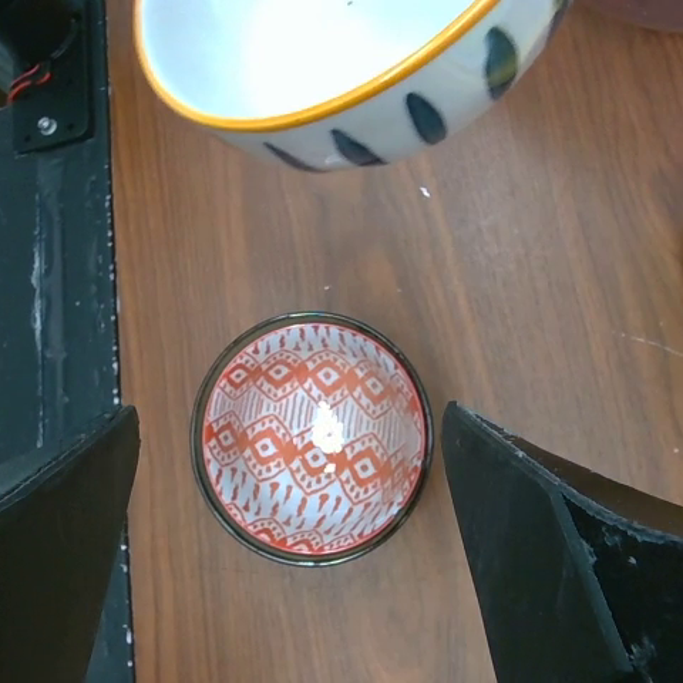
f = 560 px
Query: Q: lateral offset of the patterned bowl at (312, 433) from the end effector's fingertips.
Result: right by 1.3 cm
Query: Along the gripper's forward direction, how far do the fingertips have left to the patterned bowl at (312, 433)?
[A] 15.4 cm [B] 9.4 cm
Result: B
